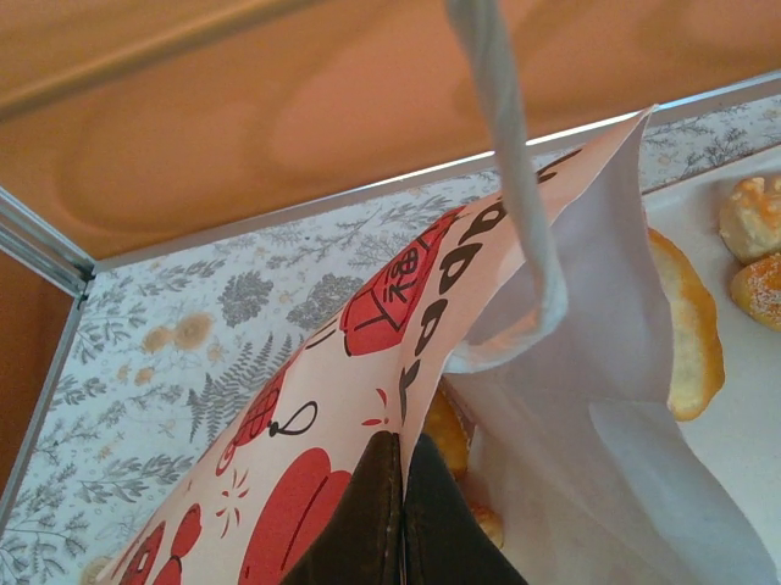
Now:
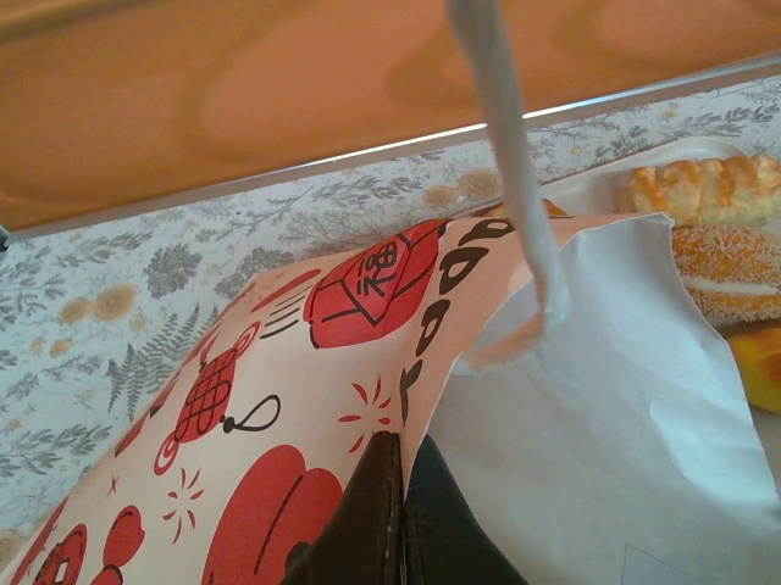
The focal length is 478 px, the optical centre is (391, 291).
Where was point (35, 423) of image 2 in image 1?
[124, 451]
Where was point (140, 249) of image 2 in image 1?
[215, 277]
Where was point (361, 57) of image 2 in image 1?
[428, 75]
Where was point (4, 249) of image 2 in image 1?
[91, 278]
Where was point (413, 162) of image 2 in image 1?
[483, 180]
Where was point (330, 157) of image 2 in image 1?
[397, 176]
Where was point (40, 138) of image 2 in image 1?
[122, 174]
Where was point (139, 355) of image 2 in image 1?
[217, 384]
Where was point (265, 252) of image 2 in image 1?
[335, 279]
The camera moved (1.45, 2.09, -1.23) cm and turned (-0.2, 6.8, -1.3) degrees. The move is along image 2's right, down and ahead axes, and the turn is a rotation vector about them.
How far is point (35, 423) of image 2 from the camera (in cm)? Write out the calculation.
In image 1: (124, 451)
Lens distortion: small
With the camera's turn undone = (124, 451) rotated by (0.2, -6.8, 1.3) degrees = (40, 455)
Disparity in y = 455 - 423 = 32 px
Pixels from centre = 455 - 291 = 164 px
Depth = (focal length * move down - pixels from centre * move ahead) / disparity = (478 * 2.09 - 164 * (-1.23)) / 32 = (999.02 - (-201.72)) / 32 = 1200.74 / 32 = 37.5 cm
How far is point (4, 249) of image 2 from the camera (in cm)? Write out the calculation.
In image 1: (91, 278)
Lens distortion: small
With the camera's turn undone = (91, 278) rotated by (0.2, -6.8, 1.3) degrees = (6, 267)
Disparity in y = 267 - 249 = 18 px
Pixels from centre = 267 - 291 = -24 px
Depth = (focal length * move down - pixels from centre * move ahead) / disparity = (478 * 2.09 - (-24) * (-1.23)) / 18 = (999.02 - 29.52) / 18 = 969.5 / 18 = 53.9 cm
